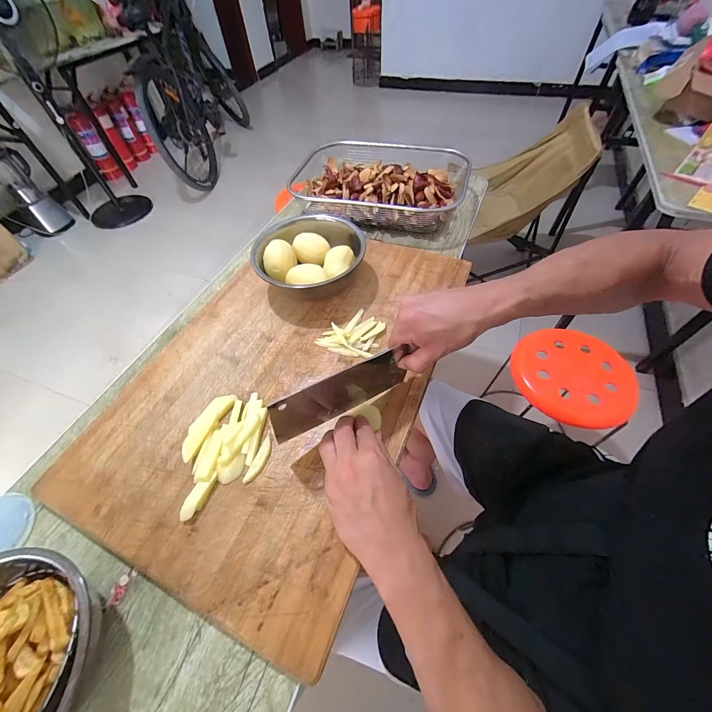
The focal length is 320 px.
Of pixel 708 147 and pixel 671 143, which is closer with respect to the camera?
pixel 708 147

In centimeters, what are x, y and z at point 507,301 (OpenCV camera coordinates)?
(15.7, -5.6, 32.7)

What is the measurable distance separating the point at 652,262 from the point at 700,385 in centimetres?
109.4

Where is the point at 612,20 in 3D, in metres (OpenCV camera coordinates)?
(1.430, -1.869, 1.758)

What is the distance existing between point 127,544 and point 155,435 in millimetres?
123

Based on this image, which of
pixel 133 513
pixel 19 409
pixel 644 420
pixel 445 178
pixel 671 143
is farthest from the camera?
pixel 19 409

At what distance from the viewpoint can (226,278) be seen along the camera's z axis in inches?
24.19

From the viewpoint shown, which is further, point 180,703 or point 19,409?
point 19,409

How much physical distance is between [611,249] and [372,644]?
65.1 centimetres

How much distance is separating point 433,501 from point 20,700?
95.3 cm

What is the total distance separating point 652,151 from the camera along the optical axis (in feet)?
2.71

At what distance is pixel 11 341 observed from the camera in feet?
5.25

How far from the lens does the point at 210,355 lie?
1.576 feet

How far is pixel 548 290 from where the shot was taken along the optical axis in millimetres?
335

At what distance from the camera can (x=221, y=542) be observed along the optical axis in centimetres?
33.3

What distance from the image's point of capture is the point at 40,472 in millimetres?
411

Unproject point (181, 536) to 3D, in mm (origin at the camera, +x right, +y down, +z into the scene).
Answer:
(-187, 193, 339)

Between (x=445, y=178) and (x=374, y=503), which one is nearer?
(x=374, y=503)

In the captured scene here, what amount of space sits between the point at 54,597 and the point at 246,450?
205 mm

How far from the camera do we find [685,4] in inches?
57.92

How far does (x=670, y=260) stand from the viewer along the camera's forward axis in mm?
316

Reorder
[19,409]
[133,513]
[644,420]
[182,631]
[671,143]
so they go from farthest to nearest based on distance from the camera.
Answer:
[19,409], [644,420], [671,143], [133,513], [182,631]

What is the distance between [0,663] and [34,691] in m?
0.04
